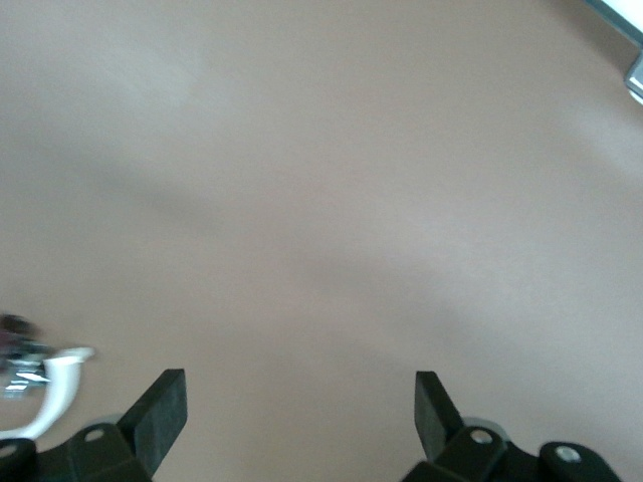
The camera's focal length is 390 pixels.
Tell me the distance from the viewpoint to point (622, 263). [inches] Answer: 17.5
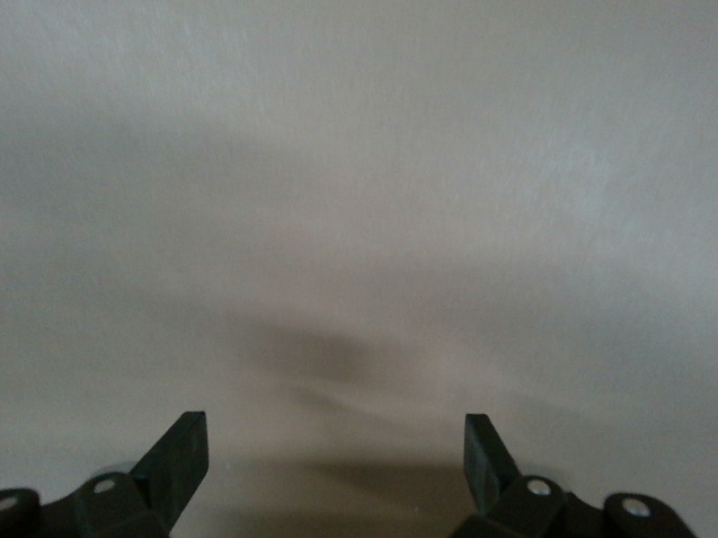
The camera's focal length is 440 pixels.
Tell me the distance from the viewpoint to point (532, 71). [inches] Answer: 6.6
